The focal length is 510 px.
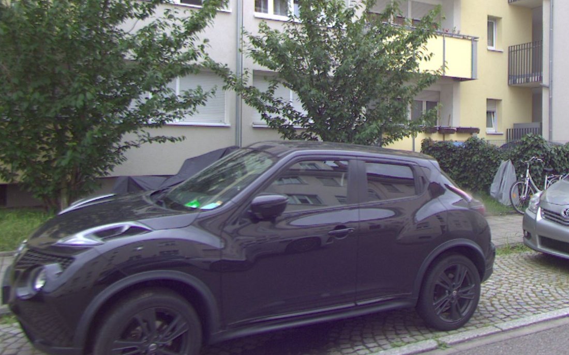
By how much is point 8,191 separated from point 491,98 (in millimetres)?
14521

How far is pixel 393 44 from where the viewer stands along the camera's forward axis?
1153cm

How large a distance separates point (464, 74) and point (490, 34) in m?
2.25

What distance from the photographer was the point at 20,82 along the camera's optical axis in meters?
8.04

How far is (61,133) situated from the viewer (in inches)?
348

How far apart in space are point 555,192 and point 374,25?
16.7 feet

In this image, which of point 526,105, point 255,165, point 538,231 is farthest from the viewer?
point 526,105

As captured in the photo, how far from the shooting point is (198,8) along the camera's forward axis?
8627 millimetres

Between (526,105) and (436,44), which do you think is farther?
(526,105)

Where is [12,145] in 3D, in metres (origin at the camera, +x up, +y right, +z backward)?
(0.48, -4.03, -8.08)

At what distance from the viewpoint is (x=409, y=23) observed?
37.6ft

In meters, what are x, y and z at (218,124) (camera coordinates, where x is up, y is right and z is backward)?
(1.30, -1.62, -12.89)

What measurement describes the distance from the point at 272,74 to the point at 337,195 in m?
8.16

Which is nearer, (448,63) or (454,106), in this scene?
(448,63)

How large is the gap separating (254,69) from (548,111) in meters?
9.41

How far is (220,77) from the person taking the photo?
13074 millimetres

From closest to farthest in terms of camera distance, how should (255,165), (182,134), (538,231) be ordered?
1. (255,165)
2. (538,231)
3. (182,134)

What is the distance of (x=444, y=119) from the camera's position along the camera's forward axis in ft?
53.2

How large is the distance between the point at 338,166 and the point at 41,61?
5.54 meters

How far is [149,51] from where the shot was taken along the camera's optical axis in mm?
8303

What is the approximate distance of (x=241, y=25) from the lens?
12.9 meters

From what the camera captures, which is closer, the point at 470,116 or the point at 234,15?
the point at 234,15

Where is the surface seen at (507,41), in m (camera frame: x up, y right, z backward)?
(4.61, 7.82, -16.93)
